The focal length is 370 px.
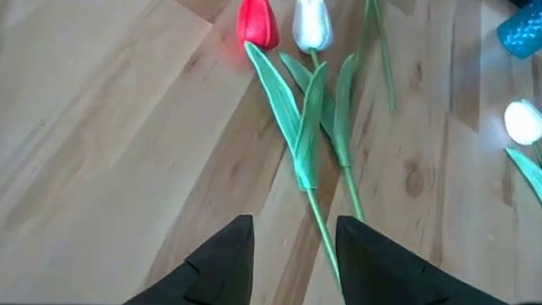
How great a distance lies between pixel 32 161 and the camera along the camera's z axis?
0.603ft

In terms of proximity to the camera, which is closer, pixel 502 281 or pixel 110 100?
pixel 110 100

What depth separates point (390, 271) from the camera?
7.0cm

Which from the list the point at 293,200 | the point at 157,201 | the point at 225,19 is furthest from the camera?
the point at 225,19

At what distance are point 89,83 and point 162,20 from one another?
0.244ft

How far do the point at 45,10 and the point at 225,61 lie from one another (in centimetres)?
11.5

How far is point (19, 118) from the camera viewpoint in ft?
0.624

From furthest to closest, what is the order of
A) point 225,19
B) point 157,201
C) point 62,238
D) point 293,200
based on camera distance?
point 225,19 > point 293,200 > point 157,201 > point 62,238

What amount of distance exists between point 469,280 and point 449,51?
25.4cm

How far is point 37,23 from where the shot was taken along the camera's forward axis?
219mm

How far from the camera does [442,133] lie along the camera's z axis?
341 millimetres

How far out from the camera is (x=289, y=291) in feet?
0.692

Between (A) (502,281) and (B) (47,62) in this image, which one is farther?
(A) (502,281)

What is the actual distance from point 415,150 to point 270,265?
17.4cm

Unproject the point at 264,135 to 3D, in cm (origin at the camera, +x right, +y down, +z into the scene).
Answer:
(-0.4, -1.1, 25.3)

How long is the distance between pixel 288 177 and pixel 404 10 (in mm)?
270

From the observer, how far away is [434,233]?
0.922ft

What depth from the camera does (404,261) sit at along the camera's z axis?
0.075 m

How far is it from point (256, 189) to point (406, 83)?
202 millimetres

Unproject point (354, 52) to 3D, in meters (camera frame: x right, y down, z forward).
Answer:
(0.075, -0.090, 0.338)

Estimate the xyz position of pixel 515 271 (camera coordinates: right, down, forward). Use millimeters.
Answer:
(203, 99, 301)

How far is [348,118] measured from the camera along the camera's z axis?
0.290 meters

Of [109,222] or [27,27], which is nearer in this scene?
[109,222]
